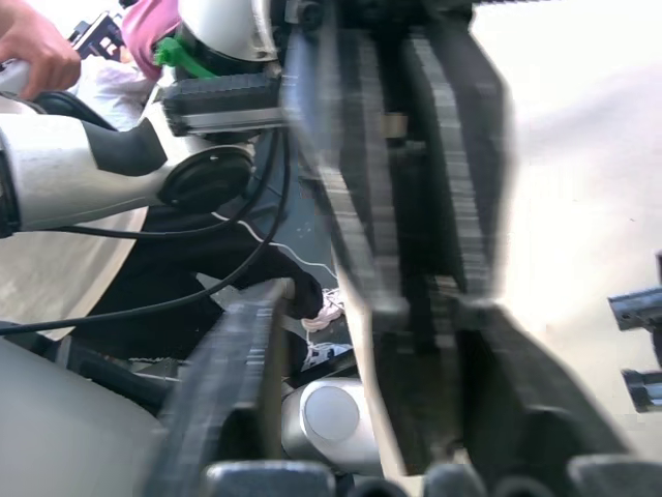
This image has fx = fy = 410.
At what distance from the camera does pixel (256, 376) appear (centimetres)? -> 6.2cm
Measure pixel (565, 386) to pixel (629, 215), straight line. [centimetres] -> 19.7cm
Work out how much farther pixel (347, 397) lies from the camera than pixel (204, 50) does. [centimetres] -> 19.0cm
